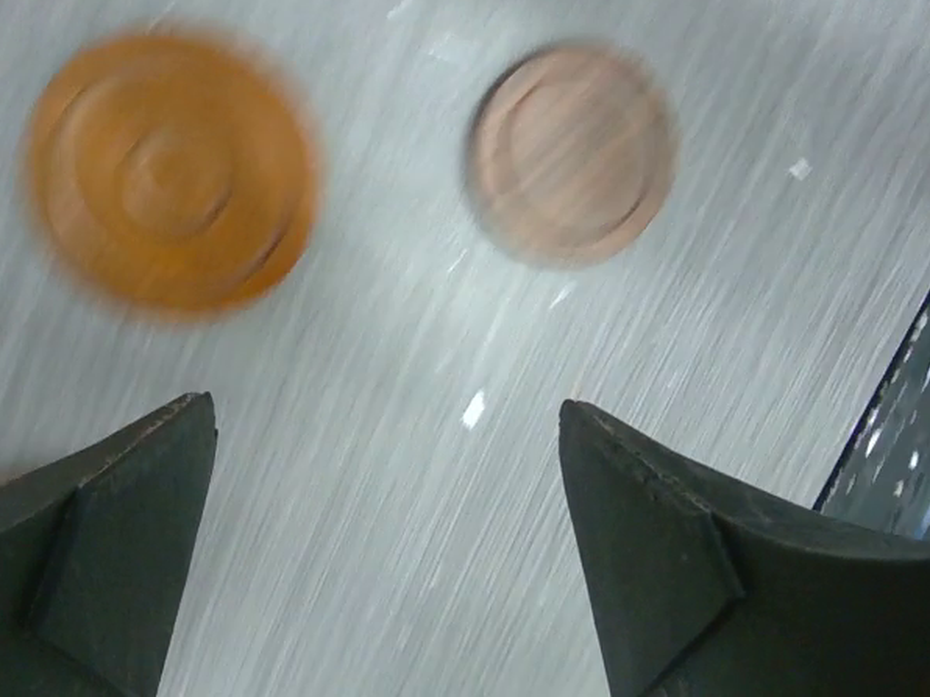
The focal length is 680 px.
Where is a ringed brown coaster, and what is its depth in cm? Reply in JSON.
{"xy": [173, 170], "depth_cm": 25.3}
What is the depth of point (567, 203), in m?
0.285
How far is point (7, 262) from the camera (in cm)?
25.6
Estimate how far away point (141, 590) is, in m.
0.107
